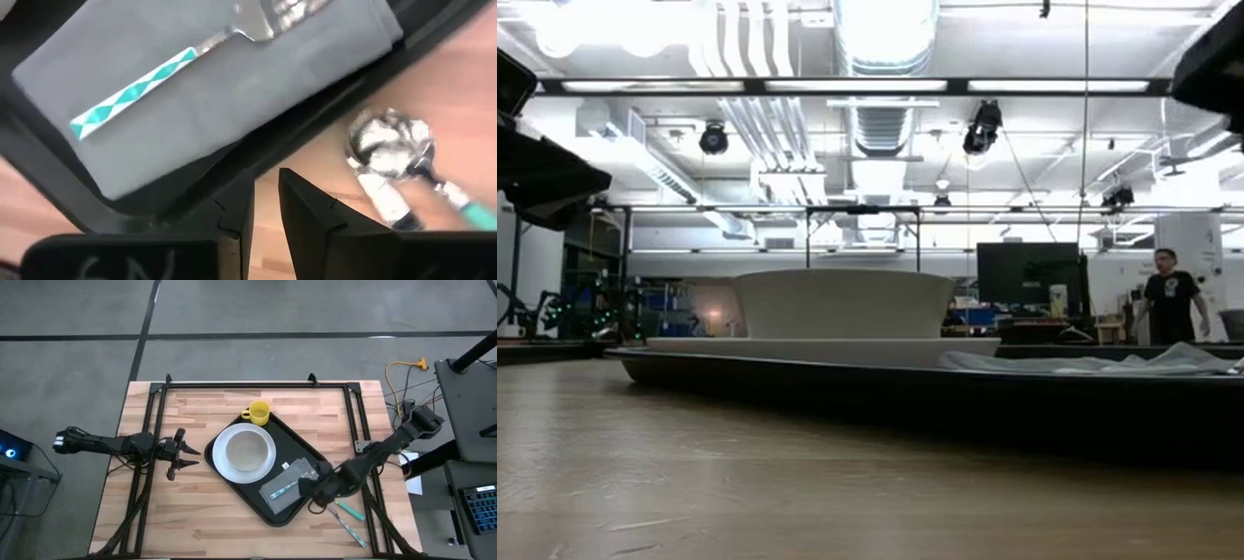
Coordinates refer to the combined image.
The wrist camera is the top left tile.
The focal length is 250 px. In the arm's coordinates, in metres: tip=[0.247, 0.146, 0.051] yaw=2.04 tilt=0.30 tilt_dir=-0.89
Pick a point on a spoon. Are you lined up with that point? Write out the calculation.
Spoon: pixel (387, 148)
Where the gripper would land: (289, 131)
Gap right in the picture: about 0.059 m
Gap up in the picture: about -0.007 m
Picture right, in the arm's axes = (cos(yaw), sin(yaw)) = (cos(2.04), sin(2.04)) = (-0.452, 0.892)
Picture up, in the arm's axes = (-sin(yaw), cos(yaw)) = (-0.892, -0.452)
Move = gap right * picture right + gap up * picture up = 0.059 * (-0.452, 0.892) + (-0.007) * (-0.892, -0.452) = (-0.020, 0.056) m
Goal = tip + move = (0.247, 0.146) + (-0.020, 0.056) = (0.227, 0.202) m
Distance to move = sqrt((-0.020)^2 + 0.056^2) = 0.059 m
Lined up (within 0.02 m)? 0.059 >= 0.02, so no
